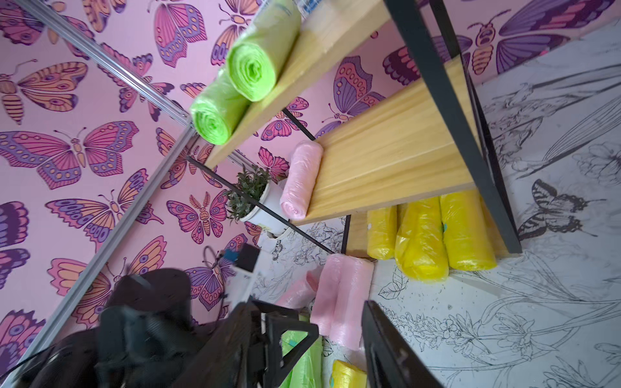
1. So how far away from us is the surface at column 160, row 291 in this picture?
8.0 in.
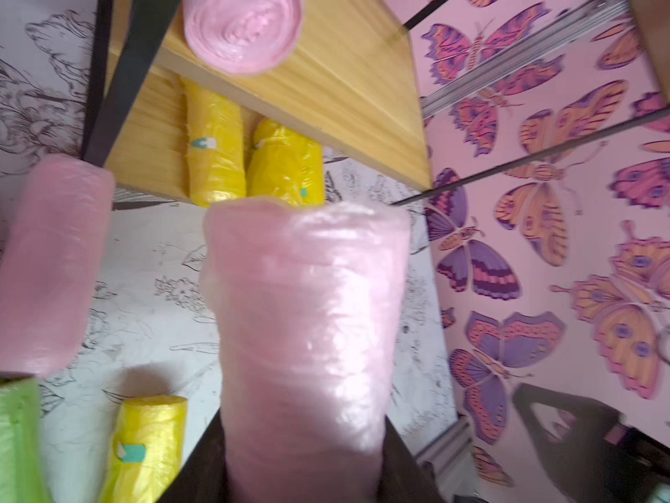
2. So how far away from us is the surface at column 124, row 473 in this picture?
7.1 in.
